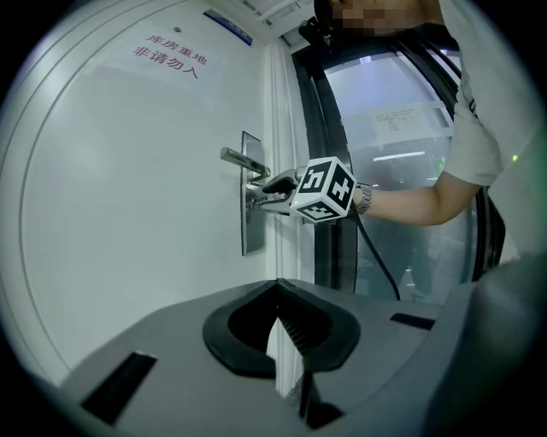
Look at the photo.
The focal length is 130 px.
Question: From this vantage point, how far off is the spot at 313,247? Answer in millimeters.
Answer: 566

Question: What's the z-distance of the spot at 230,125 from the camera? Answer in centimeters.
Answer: 28.2

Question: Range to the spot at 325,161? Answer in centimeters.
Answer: 17.2

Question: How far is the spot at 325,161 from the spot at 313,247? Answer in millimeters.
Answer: 462

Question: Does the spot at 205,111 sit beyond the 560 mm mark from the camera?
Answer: No

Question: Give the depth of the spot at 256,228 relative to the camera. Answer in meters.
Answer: 0.334

